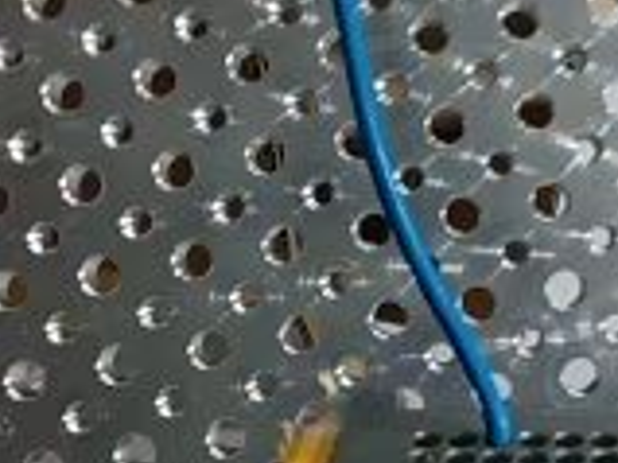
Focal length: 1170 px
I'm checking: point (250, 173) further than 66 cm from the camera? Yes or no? No
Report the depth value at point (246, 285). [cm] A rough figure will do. Maybe 27 cm.
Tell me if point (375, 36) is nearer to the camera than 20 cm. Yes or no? No
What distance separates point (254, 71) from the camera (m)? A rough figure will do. Estimated at 0.27 m.
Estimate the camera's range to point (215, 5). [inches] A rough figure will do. Estimated at 10 in.
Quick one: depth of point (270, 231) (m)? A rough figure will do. 0.26 m, roughly.
